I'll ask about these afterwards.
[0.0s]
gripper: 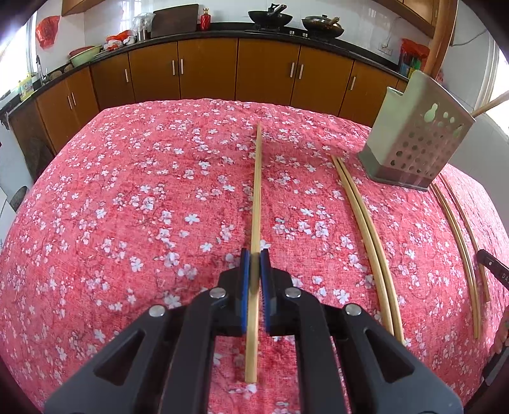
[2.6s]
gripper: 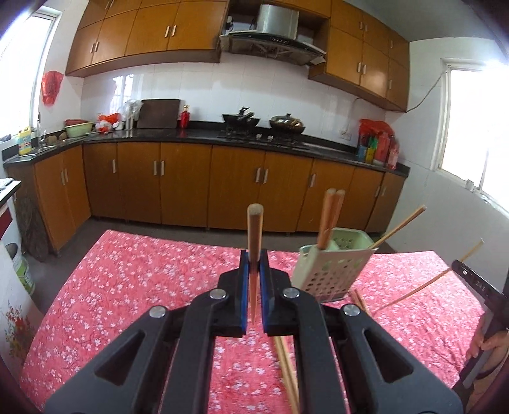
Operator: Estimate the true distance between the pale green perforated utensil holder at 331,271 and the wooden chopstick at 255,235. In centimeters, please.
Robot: Roughly 25.9 cm
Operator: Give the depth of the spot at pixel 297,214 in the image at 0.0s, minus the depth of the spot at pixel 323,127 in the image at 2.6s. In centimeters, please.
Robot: -169.0 cm
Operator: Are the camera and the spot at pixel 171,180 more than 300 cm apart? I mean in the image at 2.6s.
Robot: No
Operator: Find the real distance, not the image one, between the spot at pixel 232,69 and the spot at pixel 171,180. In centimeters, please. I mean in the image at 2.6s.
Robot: Roughly 118.3 cm
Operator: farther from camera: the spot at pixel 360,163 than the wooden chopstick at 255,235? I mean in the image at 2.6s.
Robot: Yes
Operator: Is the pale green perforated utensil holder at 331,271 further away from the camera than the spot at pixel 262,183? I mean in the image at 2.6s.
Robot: No
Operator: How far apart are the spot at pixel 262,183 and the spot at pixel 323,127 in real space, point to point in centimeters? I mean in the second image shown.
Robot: Roughly 102.8 cm
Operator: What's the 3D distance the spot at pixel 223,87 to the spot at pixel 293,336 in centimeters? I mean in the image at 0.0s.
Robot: Roughly 133.2 cm
